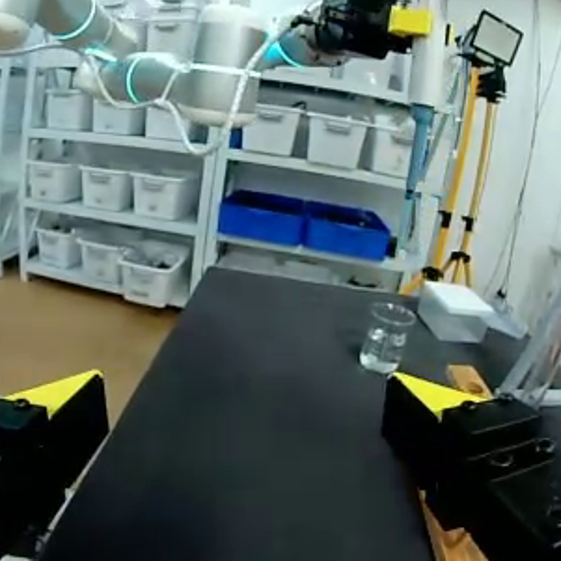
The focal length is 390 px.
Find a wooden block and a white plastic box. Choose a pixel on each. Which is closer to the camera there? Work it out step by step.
Wooden block: at (461, 377), depth ≈ 34.8 cm
White plastic box: at (271, 135), depth ≈ 181.9 cm
Comparison: 34.8 < 181.9
Closer: wooden block
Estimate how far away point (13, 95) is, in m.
2.178
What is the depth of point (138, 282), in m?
1.974
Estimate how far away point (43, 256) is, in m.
2.249
